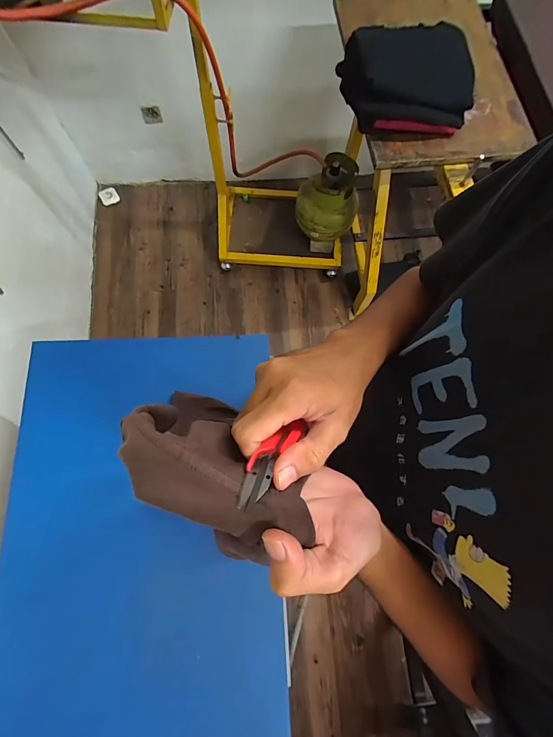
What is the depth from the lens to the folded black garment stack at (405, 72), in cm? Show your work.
Edge pixels: (335, 73), (475, 73)
Real size across the view ≈ 32.8 cm
Apparent size = 475 − 335 = 140 px
Focal length ≈ 350 px
Distance = focal length × real size / apparent size = 350 × 32.8 / 140 = 82.0 cm
